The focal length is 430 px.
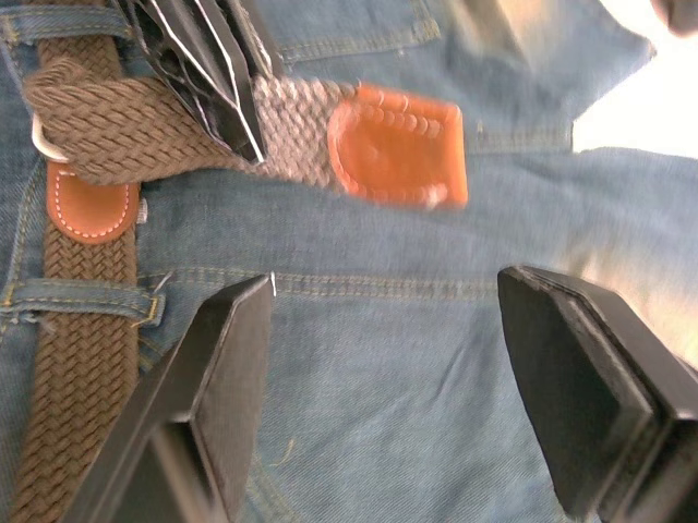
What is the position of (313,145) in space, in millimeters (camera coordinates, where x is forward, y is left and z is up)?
(142, 12, 37)

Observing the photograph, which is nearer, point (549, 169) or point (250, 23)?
point (250, 23)

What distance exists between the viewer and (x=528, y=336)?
88mm

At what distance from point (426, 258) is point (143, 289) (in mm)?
136

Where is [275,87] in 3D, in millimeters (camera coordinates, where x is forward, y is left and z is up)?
(135, 23, 53)

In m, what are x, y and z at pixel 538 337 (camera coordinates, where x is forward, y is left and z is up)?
(0.083, -0.036, -0.015)

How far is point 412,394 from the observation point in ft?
0.667

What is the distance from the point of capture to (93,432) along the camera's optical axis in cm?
13.2

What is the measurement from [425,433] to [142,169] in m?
0.165

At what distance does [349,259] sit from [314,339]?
4.3cm

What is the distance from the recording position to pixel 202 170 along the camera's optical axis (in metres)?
0.197

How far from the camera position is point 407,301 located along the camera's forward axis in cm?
21.7

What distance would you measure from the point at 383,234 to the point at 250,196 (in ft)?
0.228

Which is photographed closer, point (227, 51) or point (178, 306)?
point (227, 51)

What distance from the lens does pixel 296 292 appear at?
19.9 centimetres

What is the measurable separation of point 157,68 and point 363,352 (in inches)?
5.54

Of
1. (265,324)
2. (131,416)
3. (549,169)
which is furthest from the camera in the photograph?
(549,169)

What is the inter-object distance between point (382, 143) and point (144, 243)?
108mm

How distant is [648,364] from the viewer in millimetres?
62

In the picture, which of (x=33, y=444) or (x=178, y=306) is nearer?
(x=33, y=444)

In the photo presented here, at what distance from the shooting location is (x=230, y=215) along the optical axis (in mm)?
197

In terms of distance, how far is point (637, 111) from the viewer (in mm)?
349

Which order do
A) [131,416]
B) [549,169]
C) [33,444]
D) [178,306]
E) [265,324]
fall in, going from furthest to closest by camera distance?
[549,169], [178,306], [33,444], [265,324], [131,416]
